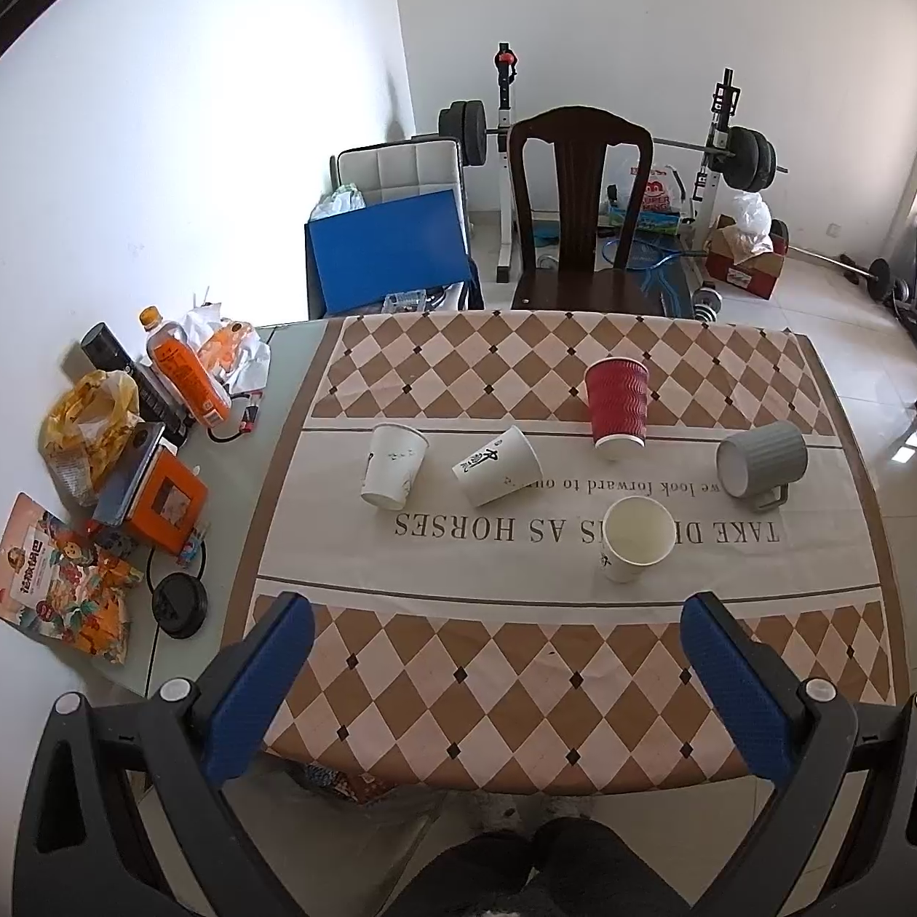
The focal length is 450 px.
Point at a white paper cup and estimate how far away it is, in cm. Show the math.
Location: (505, 465)
Edge pixels: (460, 486), (533, 449)
Apparent size = sqrt((533 - 460)^2 + (486 - 449)^2) = 82 px
Actual size: about 9.2 cm
Distance = focal length * actual size / apparent size = 450 * 9.2 / 82 = 50.5 cm
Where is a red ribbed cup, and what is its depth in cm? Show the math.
Location: (618, 383)
Edge pixels: (616, 357), (616, 458)
Apparent size = 458 - 357 = 101 px
Actual size: about 13.0 cm
Distance = focal length * actual size / apparent size = 450 * 13.0 / 101 = 57.9 cm
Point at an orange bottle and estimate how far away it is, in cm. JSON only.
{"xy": [169, 350], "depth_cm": 49.8}
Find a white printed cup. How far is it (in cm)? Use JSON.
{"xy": [638, 534], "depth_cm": 43.2}
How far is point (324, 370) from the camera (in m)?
0.692
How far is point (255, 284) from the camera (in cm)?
88.8
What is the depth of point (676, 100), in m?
1.525
